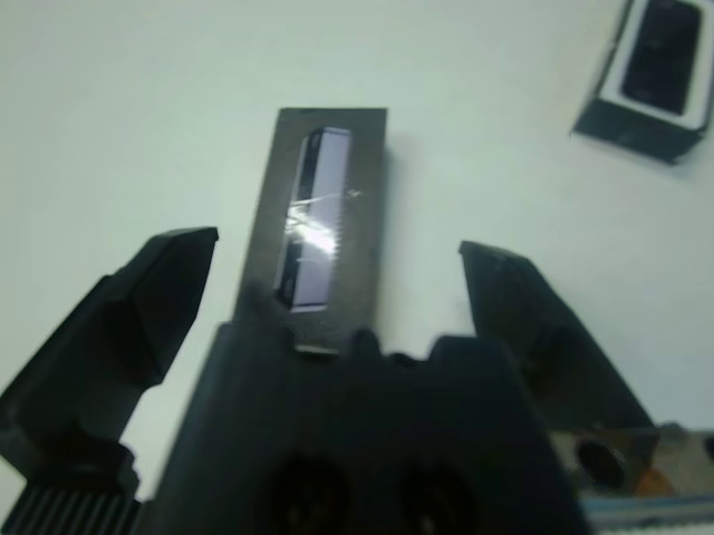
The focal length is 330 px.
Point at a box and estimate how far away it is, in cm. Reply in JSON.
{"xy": [316, 240], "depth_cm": 14.0}
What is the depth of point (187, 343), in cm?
16.0
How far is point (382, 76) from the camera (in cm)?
20.0
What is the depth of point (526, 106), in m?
0.178
